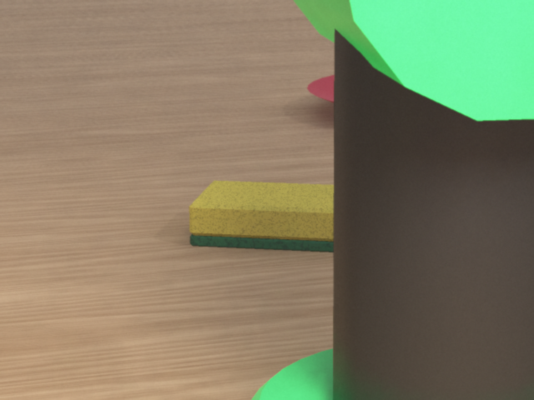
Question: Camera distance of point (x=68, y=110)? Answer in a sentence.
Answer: That's 115.5 centimetres.

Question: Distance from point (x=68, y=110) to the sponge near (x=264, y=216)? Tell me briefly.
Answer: About 45.0 centimetres apart.

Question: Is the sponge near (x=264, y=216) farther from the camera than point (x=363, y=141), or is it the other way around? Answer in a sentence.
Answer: The farther one is the sponge near (x=264, y=216).

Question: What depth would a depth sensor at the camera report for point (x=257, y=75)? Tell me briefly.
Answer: 132.4 centimetres.

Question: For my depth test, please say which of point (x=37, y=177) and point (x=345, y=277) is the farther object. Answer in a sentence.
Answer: That's point (x=37, y=177).

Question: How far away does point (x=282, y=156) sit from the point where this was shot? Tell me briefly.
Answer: 97.6 centimetres or so.

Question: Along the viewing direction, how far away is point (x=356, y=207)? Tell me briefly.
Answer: 41.4 centimetres.

